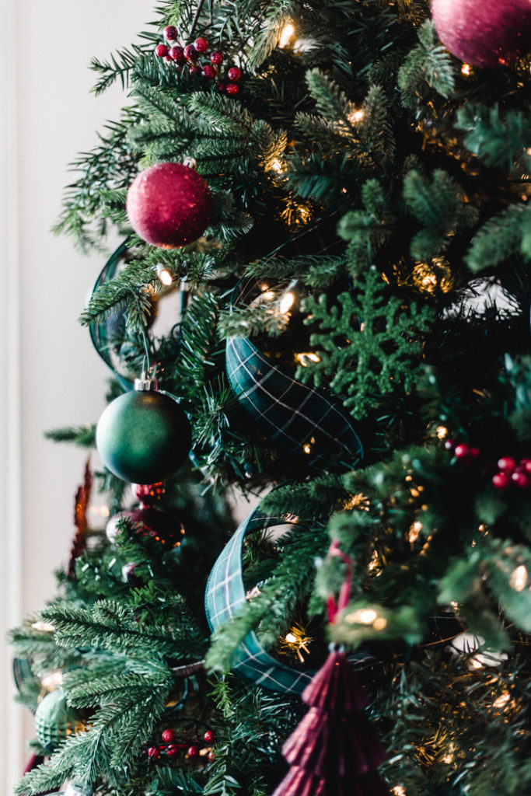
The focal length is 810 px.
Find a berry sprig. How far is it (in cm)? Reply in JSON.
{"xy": [199, 61], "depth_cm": 75.0}
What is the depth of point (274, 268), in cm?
67.8
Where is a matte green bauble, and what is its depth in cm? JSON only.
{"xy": [143, 436], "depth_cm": 70.8}
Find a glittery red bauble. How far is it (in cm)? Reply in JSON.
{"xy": [169, 205], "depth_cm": 64.9}
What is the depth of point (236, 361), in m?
0.690
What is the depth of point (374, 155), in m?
0.654
